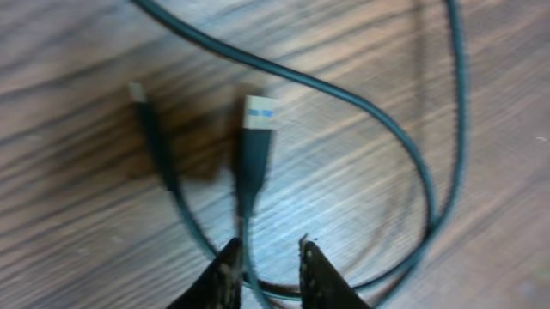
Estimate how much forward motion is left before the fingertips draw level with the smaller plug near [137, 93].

~2.9 centimetres

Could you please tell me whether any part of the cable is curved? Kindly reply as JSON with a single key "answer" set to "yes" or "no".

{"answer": "yes"}

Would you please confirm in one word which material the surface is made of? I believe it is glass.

Wood

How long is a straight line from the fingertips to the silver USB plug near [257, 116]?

~5.0 centimetres

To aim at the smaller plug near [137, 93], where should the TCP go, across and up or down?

left: 4.9 centimetres; up: 4.8 centimetres

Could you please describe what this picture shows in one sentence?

A dark cable with plug ends lies looped on a wooden surface, with dark gripper tips visible at the bottom edge.

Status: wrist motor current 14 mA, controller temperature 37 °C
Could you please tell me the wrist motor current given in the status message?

It is 14 mA.

